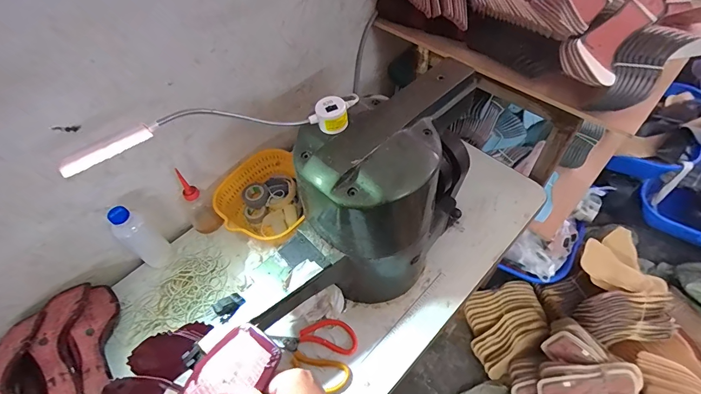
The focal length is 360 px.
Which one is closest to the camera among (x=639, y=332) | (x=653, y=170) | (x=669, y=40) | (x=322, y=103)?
(x=322, y=103)

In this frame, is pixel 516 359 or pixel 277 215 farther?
pixel 516 359

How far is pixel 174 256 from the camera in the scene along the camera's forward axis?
2.565 ft

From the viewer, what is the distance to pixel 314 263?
0.537 m

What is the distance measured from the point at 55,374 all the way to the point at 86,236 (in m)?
0.229

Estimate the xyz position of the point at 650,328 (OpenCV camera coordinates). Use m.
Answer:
(0.940, 0.410, 1.132)

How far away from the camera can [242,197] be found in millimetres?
818

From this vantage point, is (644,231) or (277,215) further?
(644,231)

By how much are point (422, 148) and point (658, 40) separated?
521mm

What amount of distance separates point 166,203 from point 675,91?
1857 millimetres

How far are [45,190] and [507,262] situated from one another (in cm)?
133.3

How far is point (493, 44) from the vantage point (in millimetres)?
754

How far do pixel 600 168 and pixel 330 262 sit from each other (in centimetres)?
101.3

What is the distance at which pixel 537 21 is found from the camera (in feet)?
2.014

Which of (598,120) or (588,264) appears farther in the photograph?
(588,264)

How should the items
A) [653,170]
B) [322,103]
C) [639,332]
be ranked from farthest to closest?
1. [653,170]
2. [639,332]
3. [322,103]

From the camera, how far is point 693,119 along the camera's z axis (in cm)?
134.9

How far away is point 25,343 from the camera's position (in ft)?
1.930

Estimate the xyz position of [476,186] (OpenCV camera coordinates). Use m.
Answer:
(0.283, -0.024, 0.815)

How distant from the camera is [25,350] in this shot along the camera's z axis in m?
0.581

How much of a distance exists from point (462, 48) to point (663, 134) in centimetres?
105.1

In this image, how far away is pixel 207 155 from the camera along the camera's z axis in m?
0.788

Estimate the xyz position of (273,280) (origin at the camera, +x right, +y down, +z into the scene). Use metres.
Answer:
(-0.112, 0.121, 0.529)
